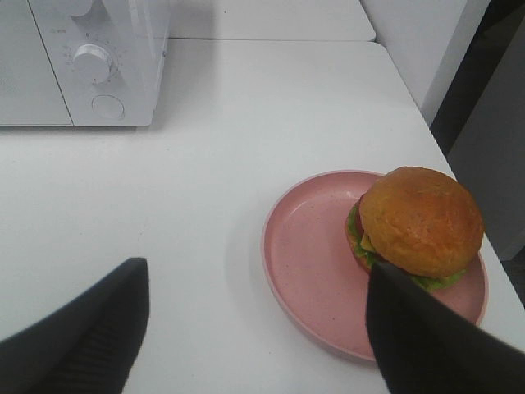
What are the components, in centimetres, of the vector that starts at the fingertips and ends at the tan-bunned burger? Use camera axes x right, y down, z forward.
(12.5, -0.1, 21.0)

